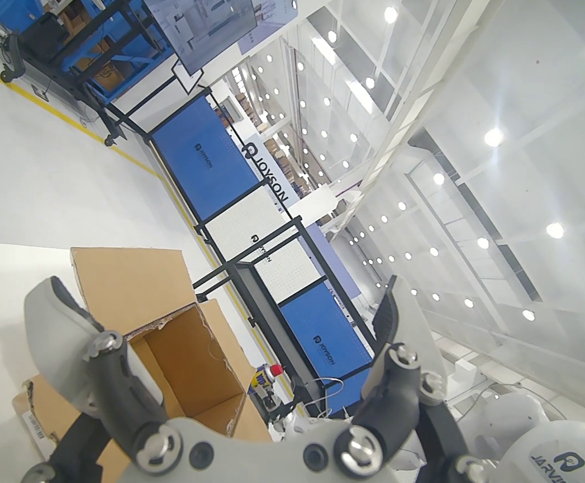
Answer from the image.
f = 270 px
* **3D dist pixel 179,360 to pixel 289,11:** 3.98 metres.
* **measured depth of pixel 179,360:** 0.55 metres.
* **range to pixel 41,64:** 1.76 metres.
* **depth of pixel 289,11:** 3.23 metres.
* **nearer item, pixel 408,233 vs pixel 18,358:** Pixel 18,358.
